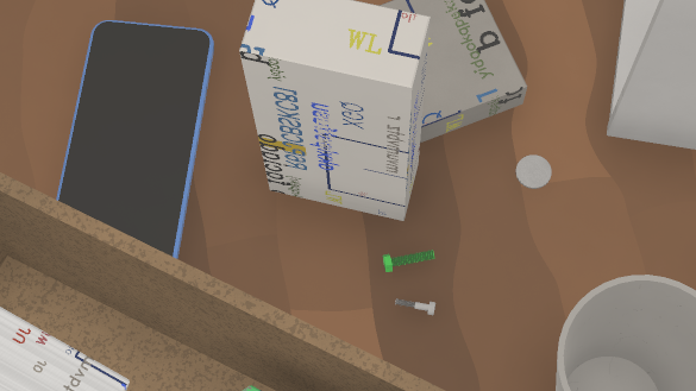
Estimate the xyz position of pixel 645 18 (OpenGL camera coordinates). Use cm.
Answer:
(18.3, 10.9, -80.0)

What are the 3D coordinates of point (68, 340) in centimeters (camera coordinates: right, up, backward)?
(-16.0, -8.3, -74.2)

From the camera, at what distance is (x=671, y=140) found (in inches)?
30.41

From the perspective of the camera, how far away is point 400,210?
29.52 inches

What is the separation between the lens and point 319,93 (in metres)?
0.623

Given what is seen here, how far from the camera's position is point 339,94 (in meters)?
0.618

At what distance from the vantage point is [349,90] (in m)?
0.611

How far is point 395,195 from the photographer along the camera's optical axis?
72.8 cm

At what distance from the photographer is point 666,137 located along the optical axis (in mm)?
769

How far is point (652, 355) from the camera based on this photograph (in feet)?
2.324

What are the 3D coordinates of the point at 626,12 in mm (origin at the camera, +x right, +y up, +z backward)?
(172, 113, -802)

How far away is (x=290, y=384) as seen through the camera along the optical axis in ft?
2.252
